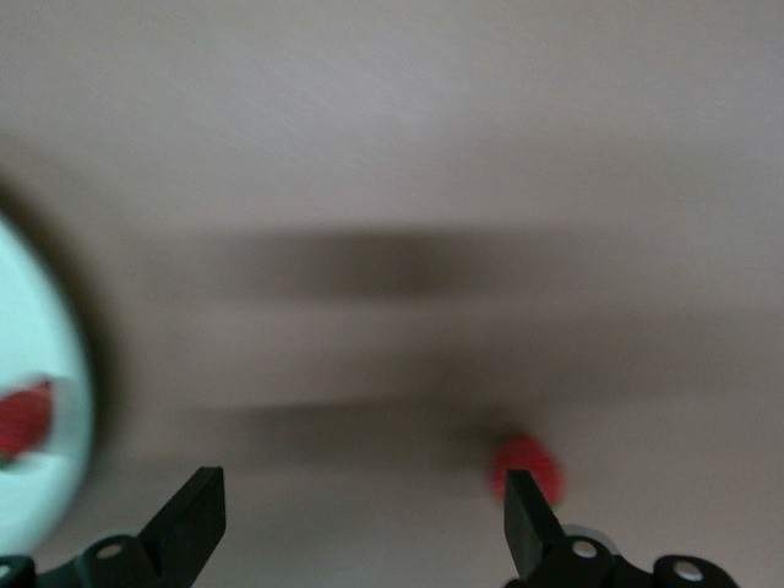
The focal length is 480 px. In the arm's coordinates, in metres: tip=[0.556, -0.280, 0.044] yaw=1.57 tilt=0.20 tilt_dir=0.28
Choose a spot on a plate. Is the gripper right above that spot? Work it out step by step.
Plate: at (44, 357)
Going straight down, the gripper lands at: (366, 408)
Offset right in the picture ≈ -0.131 m
Offset up in the picture ≈ 0.031 m
Picture right, in the arm's axes = (cos(yaw), sin(yaw)) = (cos(1.57), sin(1.57)) = (0.001, 1.000)
Picture up, in the arm's axes = (-sin(yaw), cos(yaw)) = (-1.000, 0.001)
Move = offset right × picture right + offset up × picture up = -0.131 × (0.001, 1.000) + 0.031 × (-1.000, 0.001) = (-0.031, -0.131) m
Target = tip + move = (0.556, -0.280) + (-0.031, -0.131) = (0.525, -0.411) m
Length of the move = √((-0.031)² + (-0.131)²) = 0.135 m
Lined up (within 0.02 m)? 0.135 ≥ 0.02, so no
